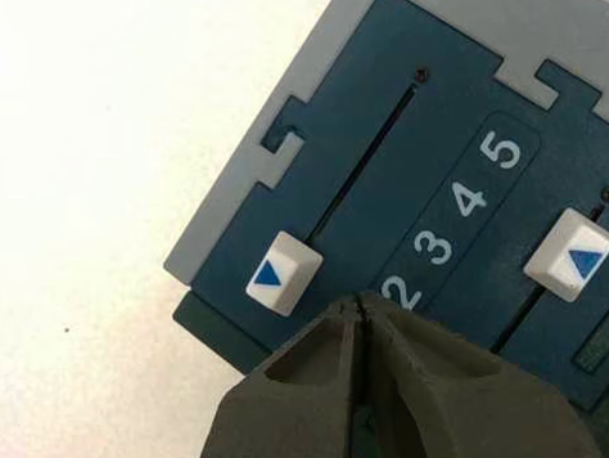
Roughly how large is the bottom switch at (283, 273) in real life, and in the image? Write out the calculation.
Real size ≈ 1.9 cm
Endpoints: (264, 306), (302, 243)
Size in pixels = √((302 - 264)² + (306 - 243)²) = 74 px
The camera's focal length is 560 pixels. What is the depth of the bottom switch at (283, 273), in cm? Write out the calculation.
Distance from the camera = focal length · real size / size in pixels = 560 · 1.9 / 74 = 14.4 cm
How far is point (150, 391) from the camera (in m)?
0.253
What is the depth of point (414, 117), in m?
0.149
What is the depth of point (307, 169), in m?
0.155
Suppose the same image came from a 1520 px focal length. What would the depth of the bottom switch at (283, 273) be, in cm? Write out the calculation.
Distance from the camera = focal length · real size / size in pixels = 1520 · 1.9 / 74 = 39.0 cm
